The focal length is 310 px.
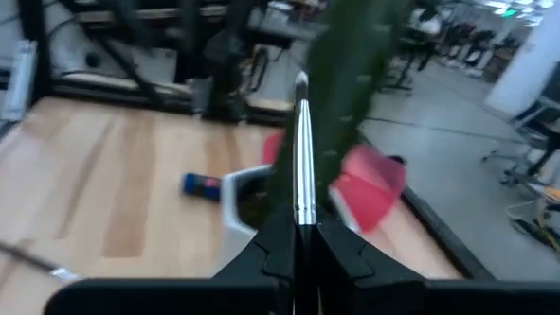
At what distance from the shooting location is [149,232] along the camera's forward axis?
0.41 metres

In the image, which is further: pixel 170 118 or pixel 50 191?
pixel 170 118

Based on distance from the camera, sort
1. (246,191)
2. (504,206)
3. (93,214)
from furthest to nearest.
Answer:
(504,206)
(93,214)
(246,191)

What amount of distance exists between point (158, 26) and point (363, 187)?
0.48 metres

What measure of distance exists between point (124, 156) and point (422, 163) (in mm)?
3025

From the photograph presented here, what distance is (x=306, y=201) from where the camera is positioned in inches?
3.81

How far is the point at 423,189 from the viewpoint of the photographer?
8.565ft

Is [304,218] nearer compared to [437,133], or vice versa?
[304,218]

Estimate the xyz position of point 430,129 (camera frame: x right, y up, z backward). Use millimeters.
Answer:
(1904, 358, -3952)

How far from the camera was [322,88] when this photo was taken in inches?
9.30

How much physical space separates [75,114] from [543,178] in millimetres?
3831

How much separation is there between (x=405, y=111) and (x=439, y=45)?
5.651 feet

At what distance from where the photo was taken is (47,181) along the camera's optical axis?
1.417 feet

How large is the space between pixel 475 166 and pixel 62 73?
12.129 feet

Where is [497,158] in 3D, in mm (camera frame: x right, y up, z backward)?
(2565, -13, -3680)

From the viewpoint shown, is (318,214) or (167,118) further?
(167,118)

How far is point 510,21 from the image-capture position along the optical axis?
4711 mm

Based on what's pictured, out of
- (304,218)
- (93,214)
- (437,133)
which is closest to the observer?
(304,218)

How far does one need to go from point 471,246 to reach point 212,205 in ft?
7.22

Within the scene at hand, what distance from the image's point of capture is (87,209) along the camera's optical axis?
1.339 feet

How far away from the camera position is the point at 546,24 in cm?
432.3

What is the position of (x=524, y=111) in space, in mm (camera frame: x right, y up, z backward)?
(2504, 475, -3219)

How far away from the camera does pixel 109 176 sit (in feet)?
1.56
